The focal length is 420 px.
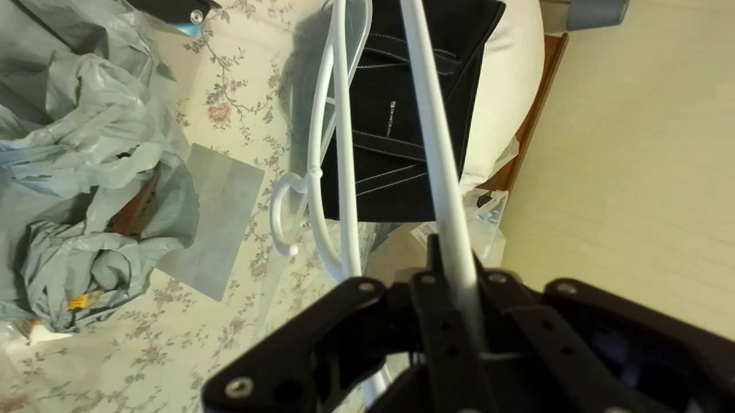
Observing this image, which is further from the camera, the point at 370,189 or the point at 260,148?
the point at 370,189

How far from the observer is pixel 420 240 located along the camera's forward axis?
4.063ft

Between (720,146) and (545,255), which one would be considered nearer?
(720,146)

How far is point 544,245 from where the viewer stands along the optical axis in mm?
1854

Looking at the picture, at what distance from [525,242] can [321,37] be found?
147.8cm

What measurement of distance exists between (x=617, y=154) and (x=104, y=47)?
1.821m

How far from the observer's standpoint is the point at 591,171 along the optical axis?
68.81 inches

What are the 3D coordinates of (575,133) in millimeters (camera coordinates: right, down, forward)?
(862, -323, 1779)

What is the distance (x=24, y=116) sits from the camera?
23.6 centimetres

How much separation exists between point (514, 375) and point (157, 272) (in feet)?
2.100

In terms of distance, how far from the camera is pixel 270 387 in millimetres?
85

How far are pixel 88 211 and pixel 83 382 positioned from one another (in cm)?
35.1

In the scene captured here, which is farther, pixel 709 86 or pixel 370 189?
pixel 709 86

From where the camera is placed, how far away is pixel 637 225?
1.664m

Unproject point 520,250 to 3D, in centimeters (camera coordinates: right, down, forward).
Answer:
(67.9, 18.7, 191.1)

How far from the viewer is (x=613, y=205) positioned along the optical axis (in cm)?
170.7

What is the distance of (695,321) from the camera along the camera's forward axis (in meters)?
1.568
